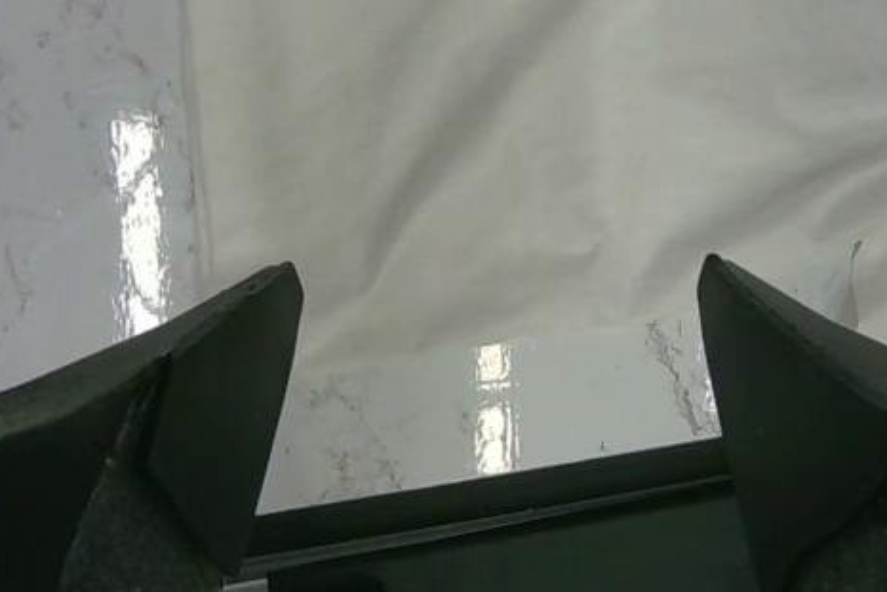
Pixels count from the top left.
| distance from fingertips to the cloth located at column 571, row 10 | 23.0cm |
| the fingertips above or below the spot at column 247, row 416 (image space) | above |
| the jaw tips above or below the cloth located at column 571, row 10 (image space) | below |
